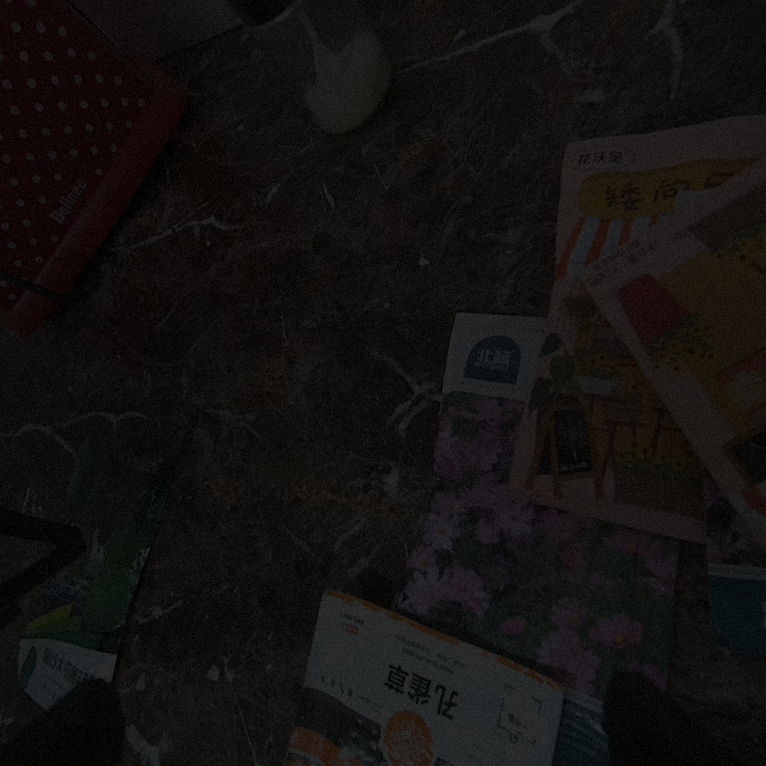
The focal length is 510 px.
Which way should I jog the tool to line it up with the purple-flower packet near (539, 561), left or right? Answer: right
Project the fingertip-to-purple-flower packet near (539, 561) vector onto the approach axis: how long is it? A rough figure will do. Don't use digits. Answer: one hundred one millimetres
